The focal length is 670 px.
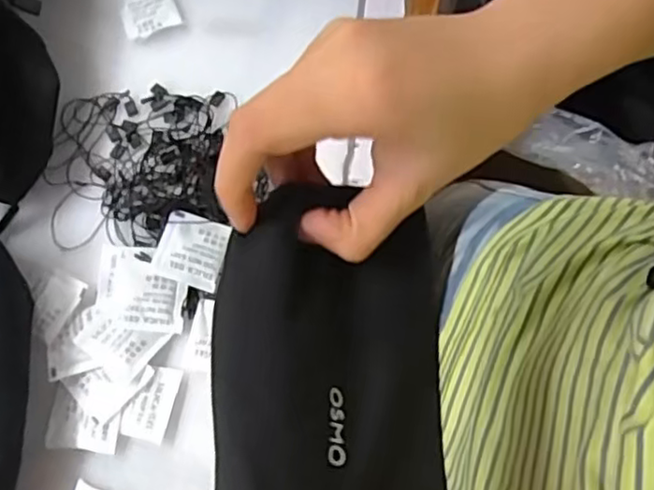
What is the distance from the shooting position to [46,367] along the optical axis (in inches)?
14.93

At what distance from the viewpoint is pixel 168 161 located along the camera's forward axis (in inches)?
16.46

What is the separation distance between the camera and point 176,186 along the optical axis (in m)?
0.413

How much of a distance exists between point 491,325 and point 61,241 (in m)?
0.271

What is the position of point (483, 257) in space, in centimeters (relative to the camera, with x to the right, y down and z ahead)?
(10.5, 0.8, 45.6)

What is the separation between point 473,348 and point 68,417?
0.794ft

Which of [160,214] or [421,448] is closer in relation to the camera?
[421,448]

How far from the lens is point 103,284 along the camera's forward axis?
39.2cm

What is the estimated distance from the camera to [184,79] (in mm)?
437

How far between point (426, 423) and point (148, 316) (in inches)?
7.35

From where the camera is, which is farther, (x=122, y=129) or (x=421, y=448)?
(x=122, y=129)

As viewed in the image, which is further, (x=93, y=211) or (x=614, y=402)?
(x=93, y=211)

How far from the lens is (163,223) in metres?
0.397

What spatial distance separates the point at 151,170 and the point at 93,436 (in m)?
0.162

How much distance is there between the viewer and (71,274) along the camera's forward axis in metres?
0.397

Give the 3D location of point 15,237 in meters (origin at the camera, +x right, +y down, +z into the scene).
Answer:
(-0.195, -0.005, 0.408)

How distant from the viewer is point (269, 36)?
45.5 centimetres

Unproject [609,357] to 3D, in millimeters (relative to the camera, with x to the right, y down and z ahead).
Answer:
(134, 53, 327)

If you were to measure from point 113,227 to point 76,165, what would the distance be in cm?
5.3

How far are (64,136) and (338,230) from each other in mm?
256

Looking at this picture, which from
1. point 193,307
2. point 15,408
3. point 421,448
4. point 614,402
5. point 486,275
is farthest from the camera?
point 486,275

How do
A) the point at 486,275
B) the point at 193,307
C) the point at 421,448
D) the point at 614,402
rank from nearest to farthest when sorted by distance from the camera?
1. the point at 421,448
2. the point at 614,402
3. the point at 193,307
4. the point at 486,275

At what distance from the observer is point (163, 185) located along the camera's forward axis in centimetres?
41.2
